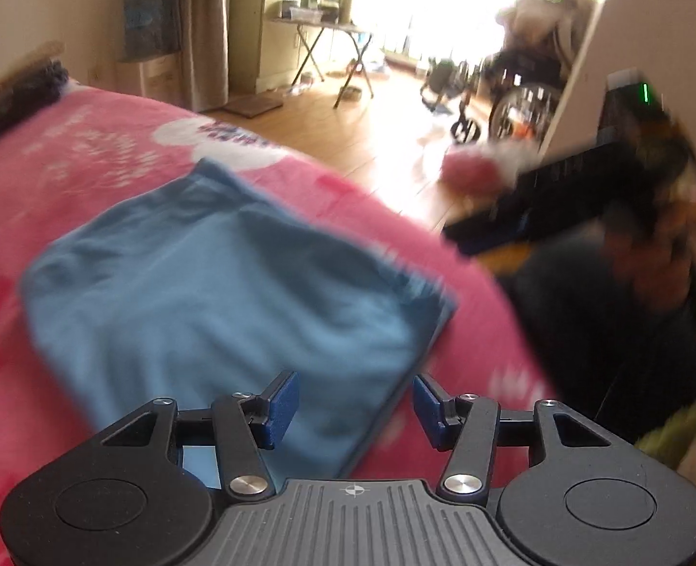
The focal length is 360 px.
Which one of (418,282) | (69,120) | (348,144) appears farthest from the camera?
(348,144)

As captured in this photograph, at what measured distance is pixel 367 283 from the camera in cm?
24.9

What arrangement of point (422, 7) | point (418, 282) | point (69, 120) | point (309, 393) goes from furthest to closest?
point (422, 7)
point (69, 120)
point (418, 282)
point (309, 393)

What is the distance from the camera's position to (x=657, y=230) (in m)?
0.17

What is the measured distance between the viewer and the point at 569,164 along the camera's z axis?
17.1 cm

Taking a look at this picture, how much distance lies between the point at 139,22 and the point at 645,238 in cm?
180.0

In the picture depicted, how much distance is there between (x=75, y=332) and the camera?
7.70 inches

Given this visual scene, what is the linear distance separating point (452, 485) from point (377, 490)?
14mm

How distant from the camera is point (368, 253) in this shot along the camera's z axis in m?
0.26

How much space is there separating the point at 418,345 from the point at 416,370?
16mm

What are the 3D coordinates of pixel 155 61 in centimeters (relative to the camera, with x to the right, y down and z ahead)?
(-87.3, -101.1, 125.3)

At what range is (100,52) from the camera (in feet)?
3.74

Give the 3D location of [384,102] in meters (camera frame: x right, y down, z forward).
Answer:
(0.203, -1.028, 1.889)

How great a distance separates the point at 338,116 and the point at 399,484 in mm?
1833

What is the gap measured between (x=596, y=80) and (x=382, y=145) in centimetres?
94.7

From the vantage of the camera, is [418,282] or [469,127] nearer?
[418,282]

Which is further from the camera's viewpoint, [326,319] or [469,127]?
[469,127]

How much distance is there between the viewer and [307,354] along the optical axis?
0.21 m

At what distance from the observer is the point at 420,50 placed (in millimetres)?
2256

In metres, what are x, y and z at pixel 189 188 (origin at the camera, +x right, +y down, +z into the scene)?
(-0.137, -0.083, 0.287)

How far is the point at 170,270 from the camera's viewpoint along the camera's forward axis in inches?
9.32

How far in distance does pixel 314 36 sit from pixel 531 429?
7.170 ft

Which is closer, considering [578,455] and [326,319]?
[578,455]
